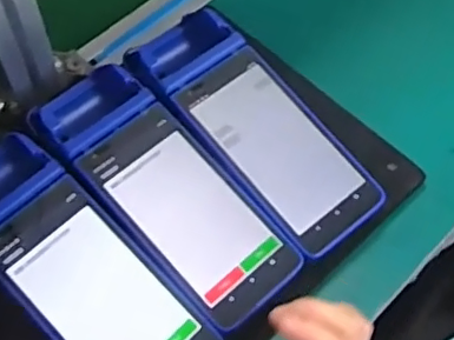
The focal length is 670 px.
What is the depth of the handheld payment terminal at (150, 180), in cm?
49.2
